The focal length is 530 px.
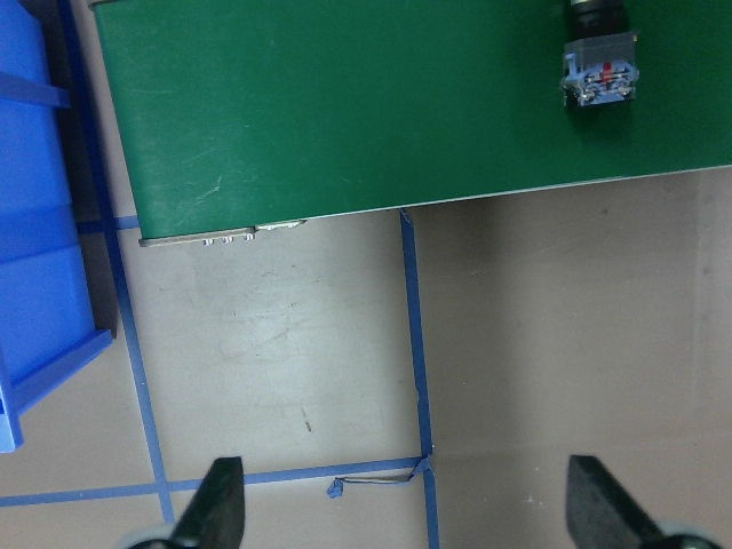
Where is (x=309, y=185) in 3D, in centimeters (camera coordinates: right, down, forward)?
(-4.0, -6.1, 35.4)

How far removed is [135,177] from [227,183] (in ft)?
0.20

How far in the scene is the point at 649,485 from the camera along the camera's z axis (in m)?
0.48

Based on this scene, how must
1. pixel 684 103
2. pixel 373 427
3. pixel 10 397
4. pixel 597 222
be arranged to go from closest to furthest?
pixel 10 397
pixel 684 103
pixel 597 222
pixel 373 427

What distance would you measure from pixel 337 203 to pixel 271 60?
0.327 feet

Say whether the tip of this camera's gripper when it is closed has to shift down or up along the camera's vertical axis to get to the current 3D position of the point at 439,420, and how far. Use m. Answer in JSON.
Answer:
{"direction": "down", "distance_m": 0.069}

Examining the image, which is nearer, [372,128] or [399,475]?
[372,128]

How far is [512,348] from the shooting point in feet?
1.49

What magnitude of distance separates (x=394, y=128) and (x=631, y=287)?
25.0cm

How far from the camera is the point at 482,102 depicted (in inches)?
13.56

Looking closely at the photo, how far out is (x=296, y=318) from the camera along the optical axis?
44.7 centimetres

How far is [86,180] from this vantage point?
0.42 meters

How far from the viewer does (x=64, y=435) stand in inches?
18.34

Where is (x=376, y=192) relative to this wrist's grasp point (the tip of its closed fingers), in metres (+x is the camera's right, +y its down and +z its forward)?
(-0.007, -0.114, 0.194)

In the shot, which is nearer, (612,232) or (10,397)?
(10,397)

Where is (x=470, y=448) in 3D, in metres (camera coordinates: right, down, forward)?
(0.091, 0.154, 0.474)

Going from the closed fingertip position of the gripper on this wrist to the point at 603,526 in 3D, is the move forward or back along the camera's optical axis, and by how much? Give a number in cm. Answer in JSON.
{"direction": "back", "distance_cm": 3.8}

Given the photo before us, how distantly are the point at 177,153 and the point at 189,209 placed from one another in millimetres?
37

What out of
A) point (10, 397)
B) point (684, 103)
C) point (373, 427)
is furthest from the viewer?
point (373, 427)

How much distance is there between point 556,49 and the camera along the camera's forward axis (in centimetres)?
33.9

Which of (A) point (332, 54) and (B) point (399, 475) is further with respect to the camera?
(B) point (399, 475)

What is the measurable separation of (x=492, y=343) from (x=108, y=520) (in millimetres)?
383

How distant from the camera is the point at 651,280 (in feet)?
1.46

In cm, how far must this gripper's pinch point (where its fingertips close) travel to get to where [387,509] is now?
36.0

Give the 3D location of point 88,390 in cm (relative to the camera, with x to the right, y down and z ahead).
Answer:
(-24.2, 9.8, 45.7)

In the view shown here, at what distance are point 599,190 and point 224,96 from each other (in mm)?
296

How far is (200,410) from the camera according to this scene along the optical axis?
0.46 m
